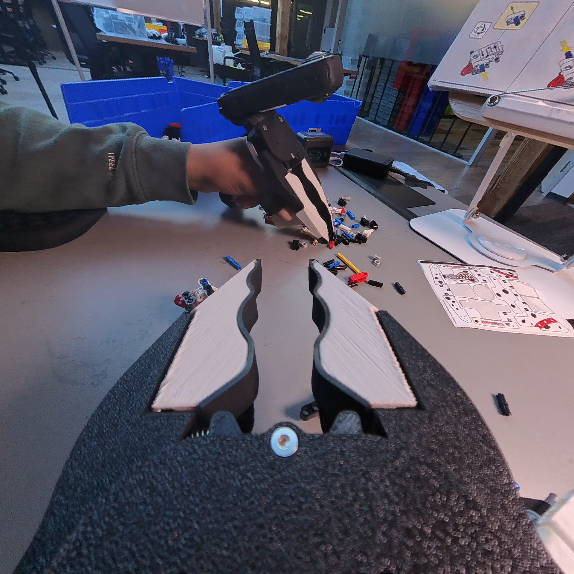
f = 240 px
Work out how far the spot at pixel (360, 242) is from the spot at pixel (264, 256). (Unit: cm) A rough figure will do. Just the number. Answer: 14
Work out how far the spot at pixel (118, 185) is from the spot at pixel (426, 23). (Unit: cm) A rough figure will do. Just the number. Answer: 548
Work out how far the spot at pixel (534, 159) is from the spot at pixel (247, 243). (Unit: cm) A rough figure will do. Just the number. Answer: 256
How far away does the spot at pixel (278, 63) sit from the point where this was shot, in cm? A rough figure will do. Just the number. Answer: 292
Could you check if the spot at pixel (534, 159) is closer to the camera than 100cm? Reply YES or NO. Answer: NO
